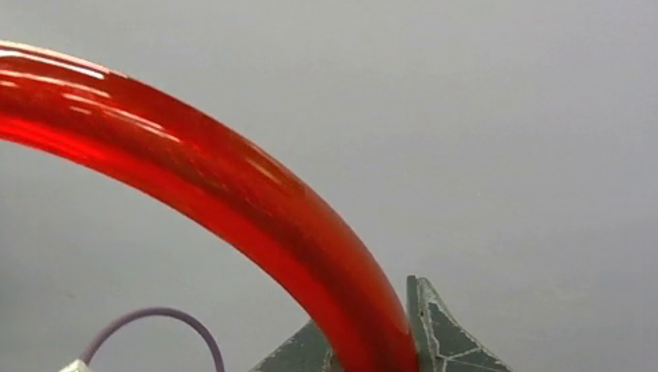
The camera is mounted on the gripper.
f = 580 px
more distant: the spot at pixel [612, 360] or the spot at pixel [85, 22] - the spot at pixel [612, 360]
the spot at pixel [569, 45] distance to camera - 74.8 cm
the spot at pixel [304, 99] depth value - 71.3 cm
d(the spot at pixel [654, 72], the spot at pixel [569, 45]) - 13.5 cm
